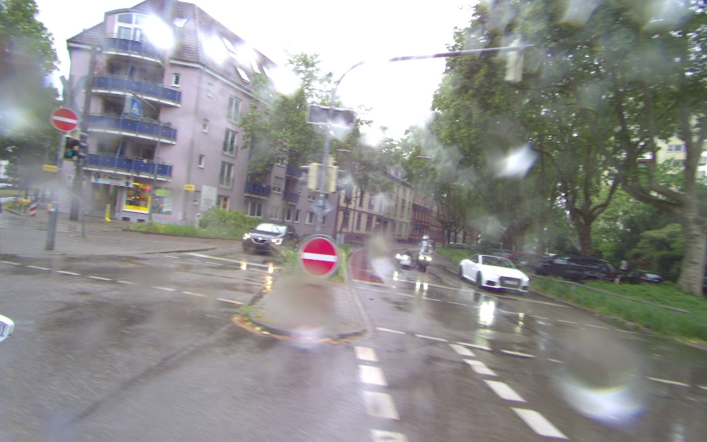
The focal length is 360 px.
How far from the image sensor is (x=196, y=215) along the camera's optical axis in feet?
94.8

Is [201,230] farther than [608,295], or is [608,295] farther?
[201,230]

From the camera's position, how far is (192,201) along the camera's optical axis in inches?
1119

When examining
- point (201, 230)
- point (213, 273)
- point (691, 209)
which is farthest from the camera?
point (201, 230)

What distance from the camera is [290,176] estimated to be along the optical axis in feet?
126

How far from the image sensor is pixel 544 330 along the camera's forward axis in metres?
7.96

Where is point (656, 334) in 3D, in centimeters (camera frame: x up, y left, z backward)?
(-257, -773, -933)

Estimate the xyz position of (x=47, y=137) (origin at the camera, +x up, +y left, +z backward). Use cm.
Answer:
(234, 804, -950)

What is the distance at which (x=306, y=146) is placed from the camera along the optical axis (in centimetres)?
2756

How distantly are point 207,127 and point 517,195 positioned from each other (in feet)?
94.6

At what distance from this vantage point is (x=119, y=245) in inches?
486

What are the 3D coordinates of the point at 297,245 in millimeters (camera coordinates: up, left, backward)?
(-212, 905, -5690)

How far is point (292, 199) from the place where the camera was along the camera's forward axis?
38810mm

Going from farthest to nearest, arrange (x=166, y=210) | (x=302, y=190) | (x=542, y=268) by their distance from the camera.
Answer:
(x=302, y=190), (x=166, y=210), (x=542, y=268)

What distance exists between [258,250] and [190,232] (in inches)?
289

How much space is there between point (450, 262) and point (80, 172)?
27012mm

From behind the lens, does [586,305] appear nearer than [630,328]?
No

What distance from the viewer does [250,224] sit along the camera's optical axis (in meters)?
27.6

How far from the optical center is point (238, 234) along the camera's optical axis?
75.1 ft

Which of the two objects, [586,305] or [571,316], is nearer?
[571,316]

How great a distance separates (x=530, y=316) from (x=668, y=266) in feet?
105

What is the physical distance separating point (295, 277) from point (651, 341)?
388 inches

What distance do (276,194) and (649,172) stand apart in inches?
1203
